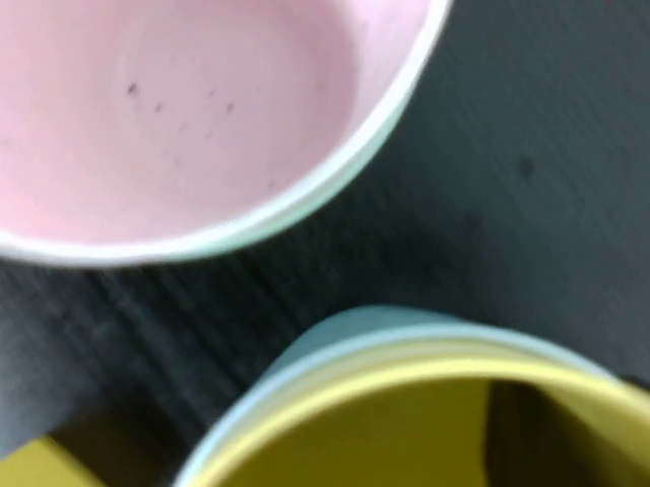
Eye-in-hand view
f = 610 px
Question: What's the depth to pixel column 433, row 191? Measure in inches. Answer in JSON.
Answer: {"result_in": 6.6}

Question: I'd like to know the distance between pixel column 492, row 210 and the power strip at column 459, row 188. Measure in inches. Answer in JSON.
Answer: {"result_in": null}

Question: Locate the pink cup and estimate the distance from the camera (inches). Answer in JSON.
Answer: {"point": [184, 113], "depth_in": 6.6}

Question: Quick one: depth of pixel column 350, row 270? Measure in inches. Answer in JSON.
Answer: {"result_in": 6.7}

